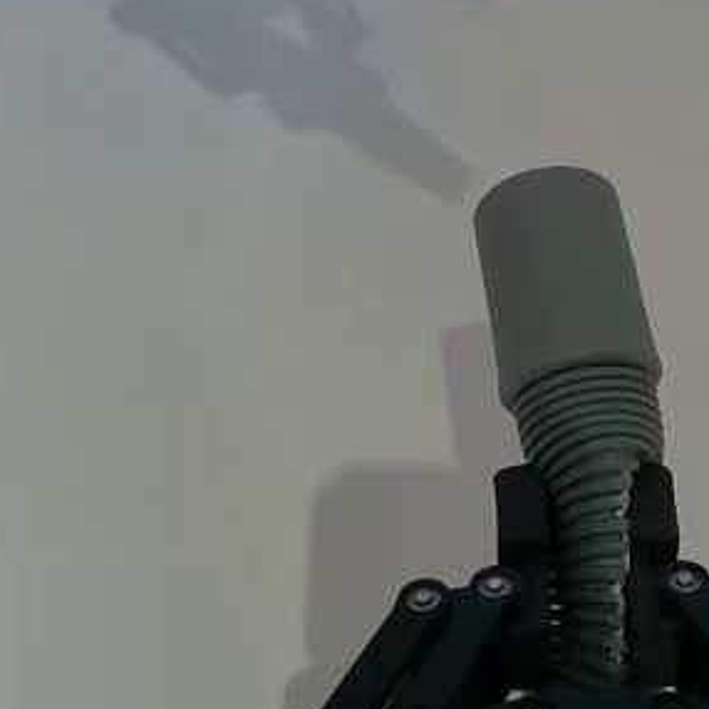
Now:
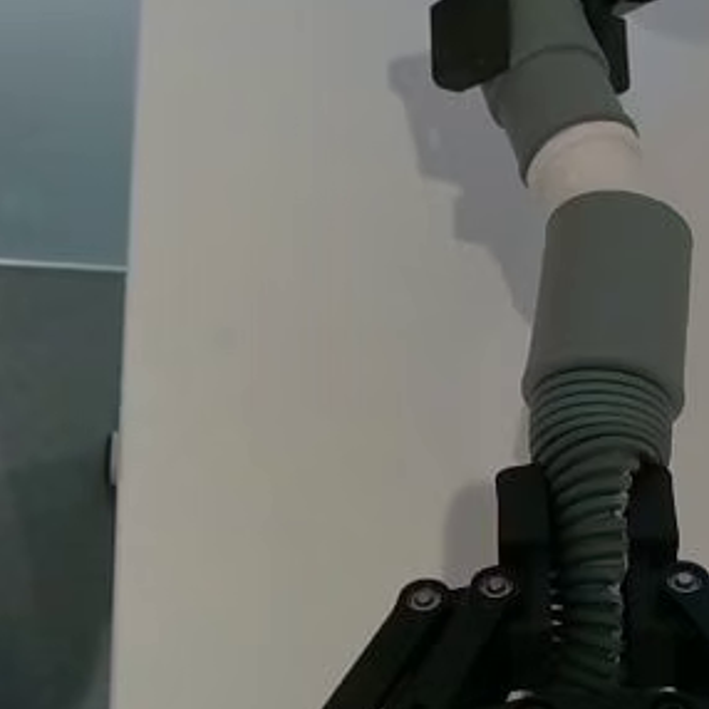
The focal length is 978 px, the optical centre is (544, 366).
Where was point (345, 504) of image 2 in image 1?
[83, 450]
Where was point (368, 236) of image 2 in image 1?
[50, 181]
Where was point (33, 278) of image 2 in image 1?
out of view
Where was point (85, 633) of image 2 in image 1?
out of view
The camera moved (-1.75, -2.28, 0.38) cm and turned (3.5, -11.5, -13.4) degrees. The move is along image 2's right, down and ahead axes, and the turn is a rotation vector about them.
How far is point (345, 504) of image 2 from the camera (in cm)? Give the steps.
Same point in image 1: (83, 450)
Lens distortion: small
Corrected for the turn = (83, 450) rotated by (-3.5, 11.5, 13.4) degrees = (289, 422)
Shift in y = 422 - 504 = -82 px
Pixels from centre = 422 - 366 = 56 px
Depth = (focal length · move down - pixels from centre · move ahead) / shift = (978 · (-2.28) - 56 · 0.38) / (-82) = (-2229.84 - 21.28) / (-82) = -2251.12 / (-82) = 27.5 cm
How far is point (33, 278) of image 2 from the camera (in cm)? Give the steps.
Same point in image 1: out of view, so can't triangulate
Depth ≈ 135.0 cm
